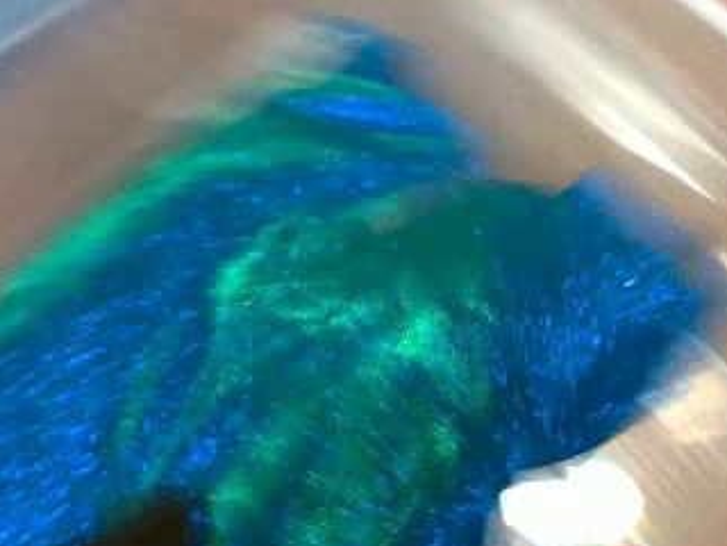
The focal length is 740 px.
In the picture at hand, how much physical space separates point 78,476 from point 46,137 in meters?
0.15

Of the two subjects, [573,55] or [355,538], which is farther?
[573,55]

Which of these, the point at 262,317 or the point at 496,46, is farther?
the point at 496,46

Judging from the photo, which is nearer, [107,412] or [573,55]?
[107,412]

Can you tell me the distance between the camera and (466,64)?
0.32 m

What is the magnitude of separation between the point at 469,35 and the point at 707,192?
0.13 metres

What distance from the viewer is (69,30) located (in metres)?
0.33

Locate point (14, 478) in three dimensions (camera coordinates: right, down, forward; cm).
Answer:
(-9.8, 5.9, 23.4)

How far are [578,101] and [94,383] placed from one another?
0.717 feet

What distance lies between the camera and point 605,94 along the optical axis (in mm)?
315

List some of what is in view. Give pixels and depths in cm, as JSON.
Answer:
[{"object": "cloth", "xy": [303, 376], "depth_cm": 23.2}]

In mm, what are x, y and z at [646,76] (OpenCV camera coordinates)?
(128, -90, 317)

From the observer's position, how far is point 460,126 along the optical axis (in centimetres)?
31.1

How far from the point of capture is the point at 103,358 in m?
0.24

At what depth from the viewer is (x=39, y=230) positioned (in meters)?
0.31

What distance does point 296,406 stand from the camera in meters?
0.23

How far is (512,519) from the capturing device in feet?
0.86

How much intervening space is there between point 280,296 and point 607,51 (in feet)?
0.63
